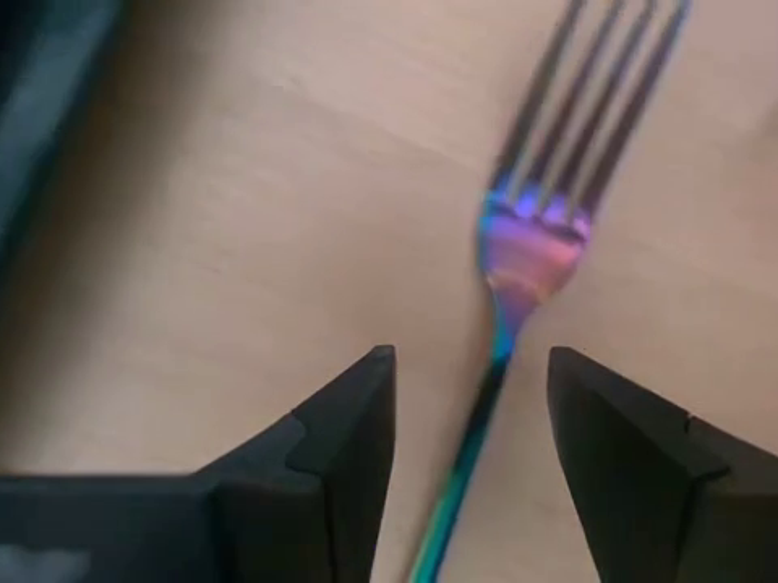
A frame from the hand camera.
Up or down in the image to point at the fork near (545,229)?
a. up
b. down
a.
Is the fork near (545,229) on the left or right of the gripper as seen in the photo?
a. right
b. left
a.
